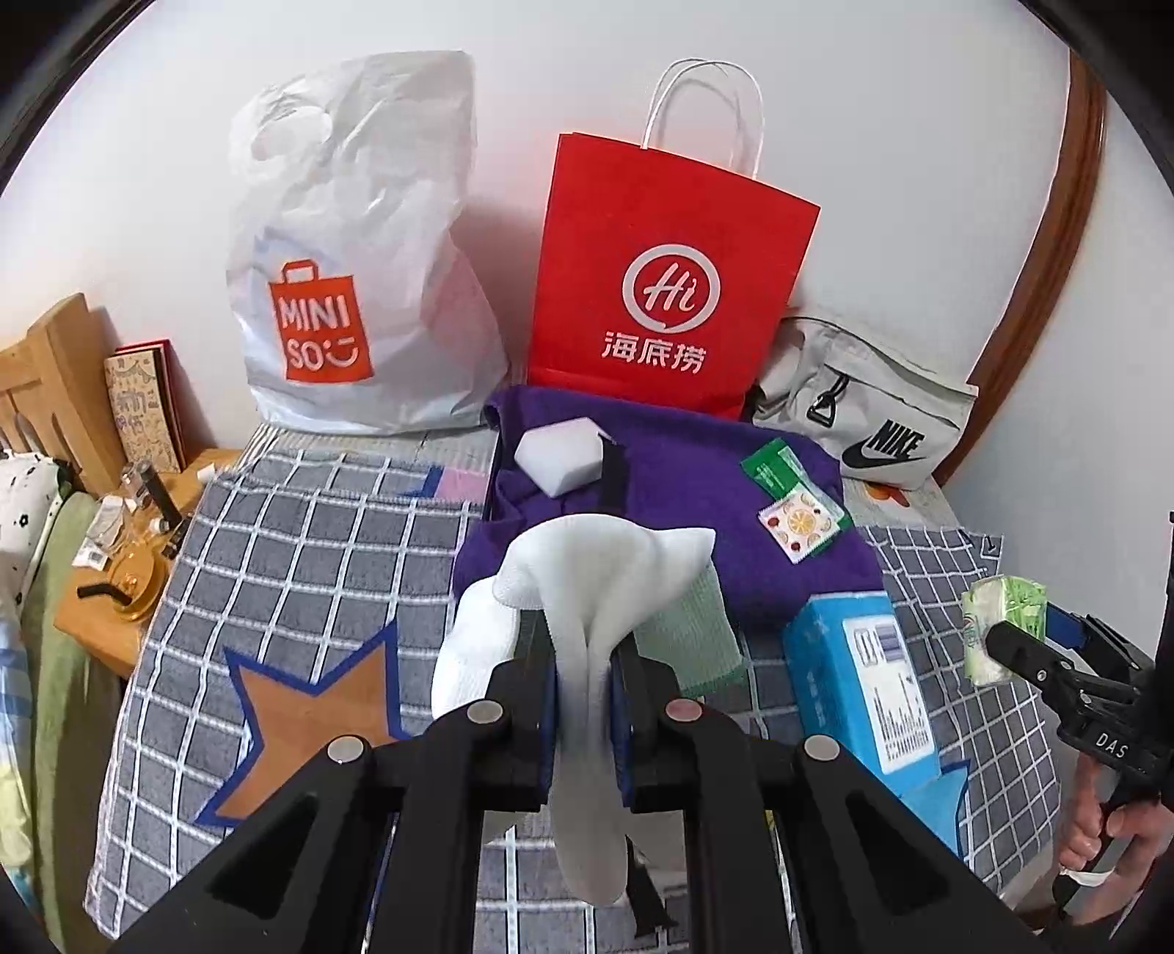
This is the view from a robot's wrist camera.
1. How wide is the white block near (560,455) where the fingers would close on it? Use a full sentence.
To fit around the white block near (560,455), the fingers should spread 2.8 inches.
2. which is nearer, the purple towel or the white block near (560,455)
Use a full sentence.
The purple towel and the white block near (560,455) differ in depth, and the closer of them is the white block.
